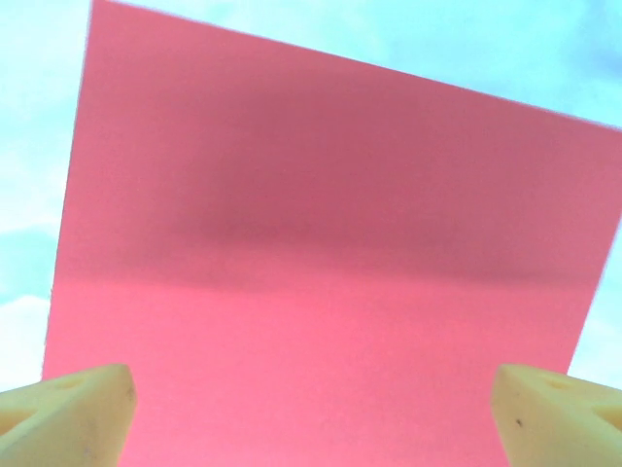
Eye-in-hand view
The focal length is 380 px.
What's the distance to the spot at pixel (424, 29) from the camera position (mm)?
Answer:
It's 120mm away.
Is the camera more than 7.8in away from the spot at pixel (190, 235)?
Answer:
no
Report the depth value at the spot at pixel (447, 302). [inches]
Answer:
I'd estimate 5.3in.
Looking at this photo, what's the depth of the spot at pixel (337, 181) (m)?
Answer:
The depth is 0.127m.
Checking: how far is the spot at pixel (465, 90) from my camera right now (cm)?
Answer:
Depth: 12.3cm.
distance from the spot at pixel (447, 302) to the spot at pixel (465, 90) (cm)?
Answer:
I get 7.1cm.
